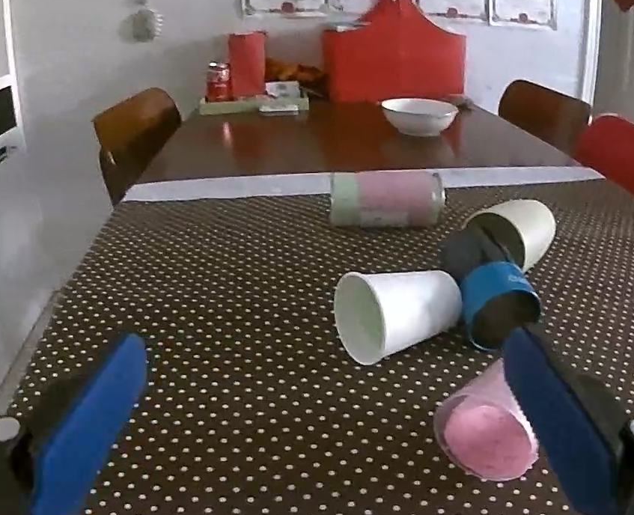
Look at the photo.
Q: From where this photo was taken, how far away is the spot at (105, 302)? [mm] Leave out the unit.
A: 428
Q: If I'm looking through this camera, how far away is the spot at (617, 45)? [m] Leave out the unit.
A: 1.992
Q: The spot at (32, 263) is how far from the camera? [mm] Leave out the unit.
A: 1466
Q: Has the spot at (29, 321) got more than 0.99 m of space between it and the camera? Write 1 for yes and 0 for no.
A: 1
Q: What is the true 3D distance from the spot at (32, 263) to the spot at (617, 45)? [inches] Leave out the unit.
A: 120.1
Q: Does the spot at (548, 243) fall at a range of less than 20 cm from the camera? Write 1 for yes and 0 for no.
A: 0
